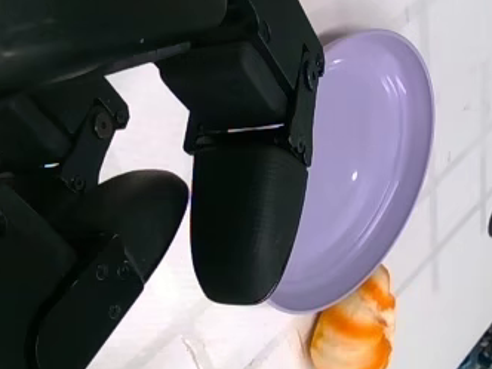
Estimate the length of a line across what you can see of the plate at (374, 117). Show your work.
Real size ≈ 20.3 cm
Opposite edges: (333, 303), (392, 33)
Size in pixels = √((392 - 333)² + (303 - 33)²) = 276 px
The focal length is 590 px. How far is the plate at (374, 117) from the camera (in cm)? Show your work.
Depth = focal length · real size / size in pixels = 590 · 20.3 / 276 = 43.4 cm
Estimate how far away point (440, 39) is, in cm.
47.1
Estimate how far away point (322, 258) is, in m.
0.453
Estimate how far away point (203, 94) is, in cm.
12.6
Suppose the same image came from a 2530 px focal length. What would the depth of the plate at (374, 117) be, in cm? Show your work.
Depth = focal length · real size / size in pixels = 2530 · 20.3 / 276 = 186.1 cm
